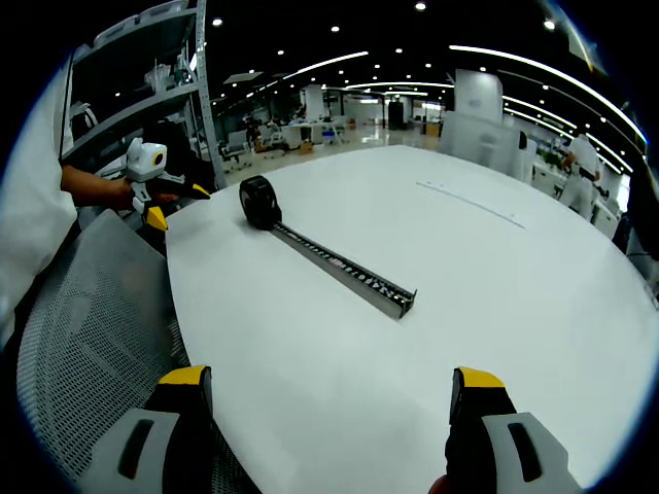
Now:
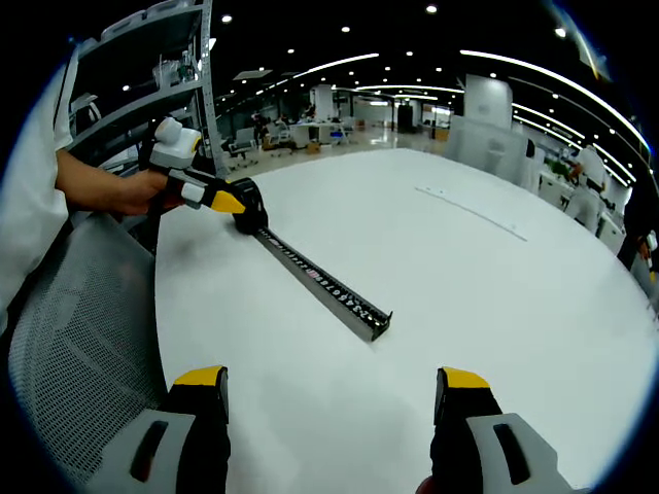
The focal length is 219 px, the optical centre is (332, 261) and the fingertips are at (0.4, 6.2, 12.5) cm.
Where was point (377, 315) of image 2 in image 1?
[403, 294]
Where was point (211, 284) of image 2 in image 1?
[234, 278]
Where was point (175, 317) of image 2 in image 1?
[199, 312]
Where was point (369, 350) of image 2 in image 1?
[397, 327]
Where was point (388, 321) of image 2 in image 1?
[413, 299]
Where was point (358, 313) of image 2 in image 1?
[385, 294]
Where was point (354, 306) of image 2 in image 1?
[380, 288]
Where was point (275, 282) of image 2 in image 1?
[299, 272]
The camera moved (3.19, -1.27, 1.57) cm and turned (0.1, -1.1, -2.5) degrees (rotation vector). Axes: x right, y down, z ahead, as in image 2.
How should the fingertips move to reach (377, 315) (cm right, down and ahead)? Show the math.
In image 1: (403, 294)
Lens distortion: too large to triangulate
Estimated depth ≈ 19.1 cm
Right of the camera ≈ 4.1 cm
Down from the camera ≈ 4.9 cm
Offset = (right, down, depth) − fingertips = (4.1, 4.9, 19.1) − (0.4, 6.2, 12.5) = (3.7, -1.3, 6.6) cm
Between the fingers? no
